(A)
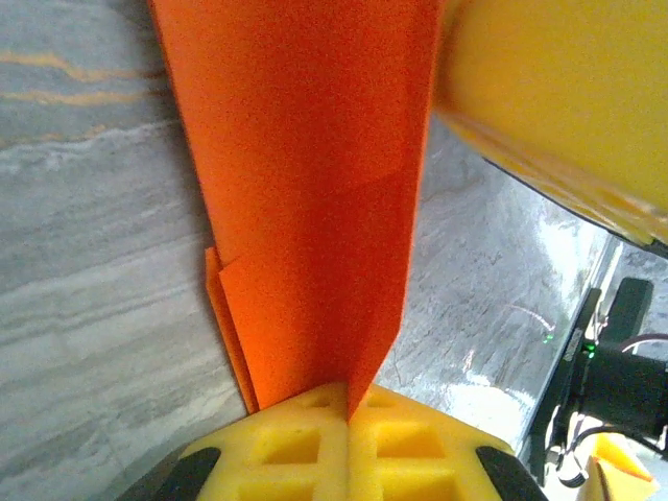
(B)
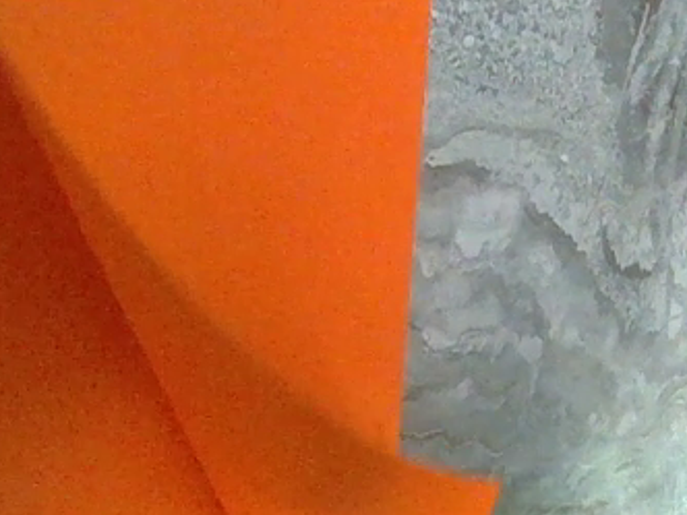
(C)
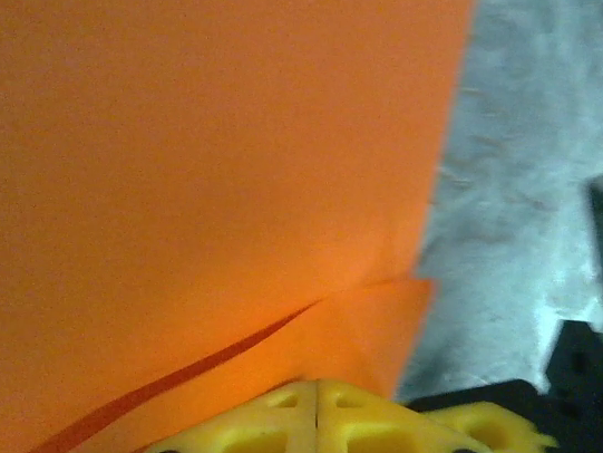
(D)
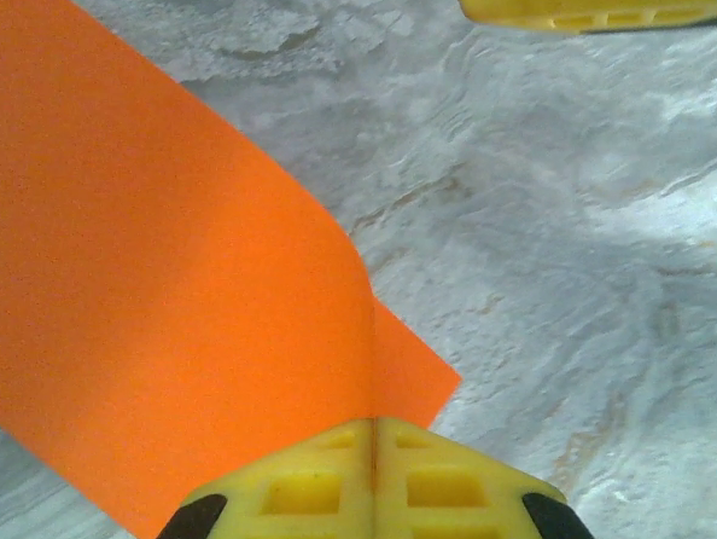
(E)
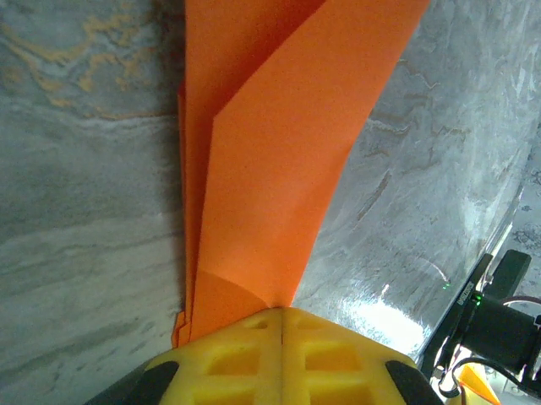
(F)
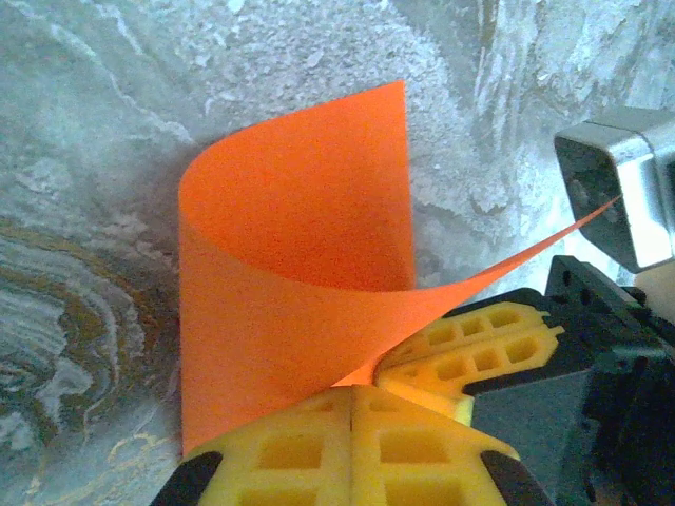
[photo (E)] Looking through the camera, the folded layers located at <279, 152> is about 7 cm away.
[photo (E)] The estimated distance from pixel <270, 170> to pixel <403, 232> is 11 cm.
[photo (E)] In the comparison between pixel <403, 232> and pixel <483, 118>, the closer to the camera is pixel <403, 232>.
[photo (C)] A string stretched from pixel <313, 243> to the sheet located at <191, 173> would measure 3 cm.
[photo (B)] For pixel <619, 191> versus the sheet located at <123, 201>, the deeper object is pixel <619, 191>.
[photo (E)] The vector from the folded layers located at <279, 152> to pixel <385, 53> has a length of 5 cm.
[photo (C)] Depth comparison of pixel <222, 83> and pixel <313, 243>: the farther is pixel <313, 243>.
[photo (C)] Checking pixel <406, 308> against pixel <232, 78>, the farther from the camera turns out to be pixel <406, 308>.
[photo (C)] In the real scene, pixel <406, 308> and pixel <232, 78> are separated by 8 cm, point to point.
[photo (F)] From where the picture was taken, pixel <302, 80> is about 10 cm away.
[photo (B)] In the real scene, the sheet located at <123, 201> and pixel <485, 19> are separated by 8 cm, point to point.
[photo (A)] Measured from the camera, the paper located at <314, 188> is 8 cm away.
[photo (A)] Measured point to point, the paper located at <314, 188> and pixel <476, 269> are 10 cm apart.
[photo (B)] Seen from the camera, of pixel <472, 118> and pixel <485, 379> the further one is pixel <485, 379>.
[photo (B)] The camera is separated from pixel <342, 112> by 13 cm.
